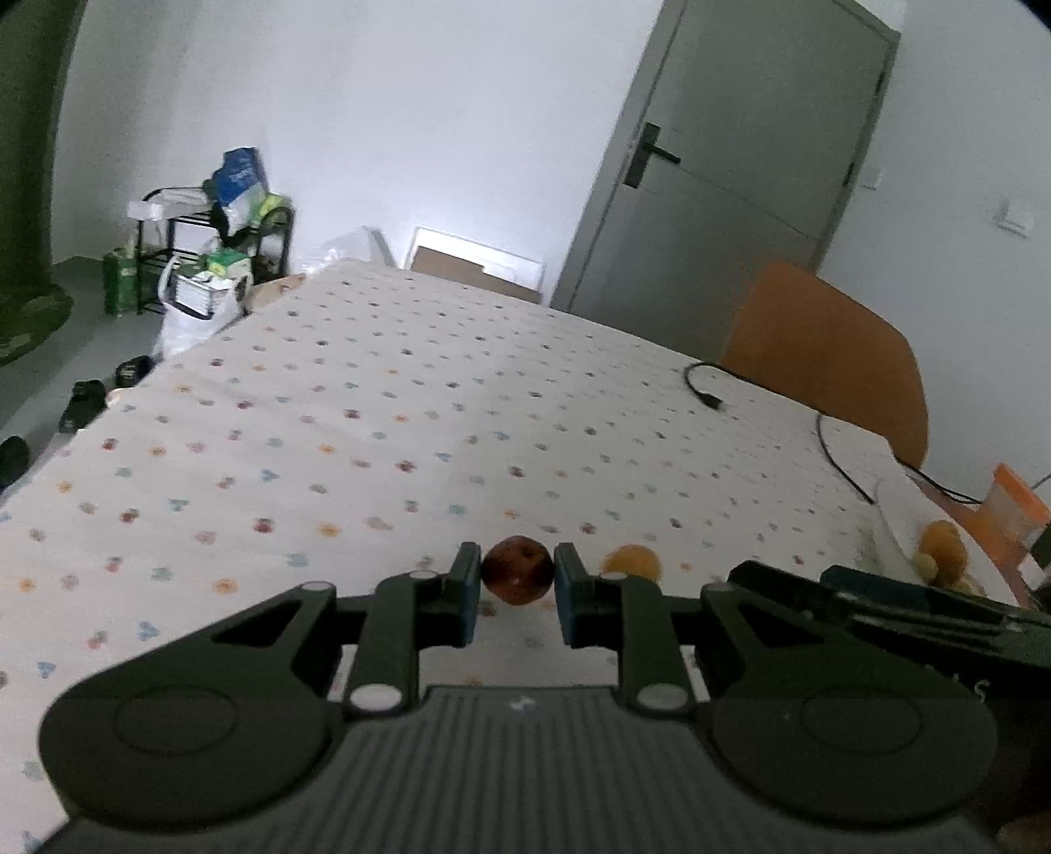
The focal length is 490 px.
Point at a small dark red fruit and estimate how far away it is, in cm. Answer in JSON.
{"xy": [517, 570], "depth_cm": 14.1}
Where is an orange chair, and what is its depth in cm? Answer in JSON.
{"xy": [828, 355], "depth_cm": 68.9}
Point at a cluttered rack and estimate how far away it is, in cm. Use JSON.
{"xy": [217, 250], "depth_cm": 129.8}
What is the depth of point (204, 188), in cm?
129.2
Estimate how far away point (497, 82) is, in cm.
126.1
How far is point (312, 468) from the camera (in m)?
0.20
